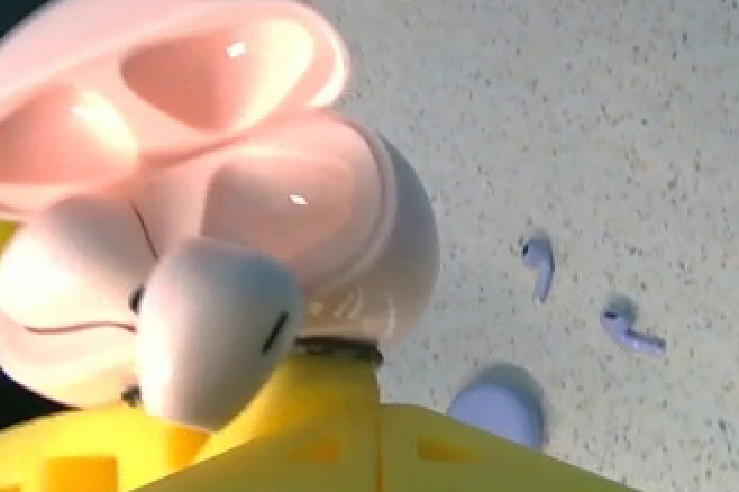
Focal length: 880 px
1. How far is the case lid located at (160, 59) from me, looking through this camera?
Around 9.0 cm.
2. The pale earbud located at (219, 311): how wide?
Around 1.4 cm.
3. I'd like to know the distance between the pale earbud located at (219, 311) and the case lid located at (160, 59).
Around 2.8 cm.
